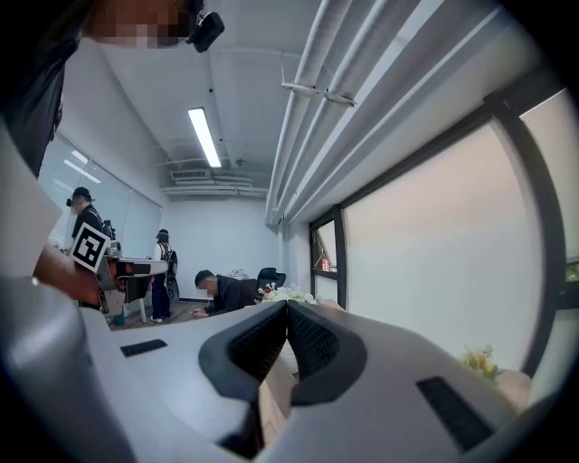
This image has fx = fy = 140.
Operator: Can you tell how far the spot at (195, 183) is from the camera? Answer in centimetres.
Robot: 260
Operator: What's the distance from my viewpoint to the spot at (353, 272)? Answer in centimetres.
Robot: 138
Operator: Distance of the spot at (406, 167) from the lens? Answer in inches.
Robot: 28
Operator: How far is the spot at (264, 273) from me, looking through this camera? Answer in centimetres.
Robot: 190
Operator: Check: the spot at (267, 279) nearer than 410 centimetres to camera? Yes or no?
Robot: Yes
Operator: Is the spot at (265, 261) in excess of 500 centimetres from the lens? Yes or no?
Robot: No
